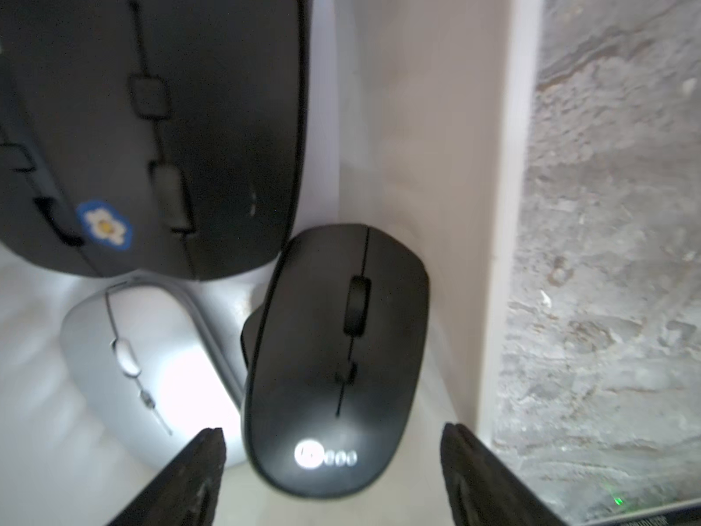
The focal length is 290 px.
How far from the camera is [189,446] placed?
0.077 meters

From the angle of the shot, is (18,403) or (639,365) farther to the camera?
(639,365)

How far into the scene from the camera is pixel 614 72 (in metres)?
0.124

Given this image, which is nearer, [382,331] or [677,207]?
[382,331]

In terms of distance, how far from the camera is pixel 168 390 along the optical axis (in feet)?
0.376

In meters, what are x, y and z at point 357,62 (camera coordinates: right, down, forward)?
(0.002, -0.066, 0.105)

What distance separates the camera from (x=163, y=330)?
11.0 cm

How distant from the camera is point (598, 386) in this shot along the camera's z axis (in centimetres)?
20.2

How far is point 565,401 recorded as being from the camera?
20.2cm

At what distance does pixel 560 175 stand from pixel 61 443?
0.241 metres

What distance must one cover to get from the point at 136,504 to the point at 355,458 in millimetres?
61

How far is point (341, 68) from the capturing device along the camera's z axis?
4.15 inches

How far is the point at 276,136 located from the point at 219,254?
0.030 meters

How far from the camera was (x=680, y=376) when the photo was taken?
0.696 ft

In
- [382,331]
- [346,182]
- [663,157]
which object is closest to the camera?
[382,331]

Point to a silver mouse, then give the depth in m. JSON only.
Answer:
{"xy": [138, 364], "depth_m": 0.110}

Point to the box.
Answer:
(503, 227)

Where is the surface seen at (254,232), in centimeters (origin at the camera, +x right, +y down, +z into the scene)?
(-2.4, -0.7, 7.1)

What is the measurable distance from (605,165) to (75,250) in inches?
8.25
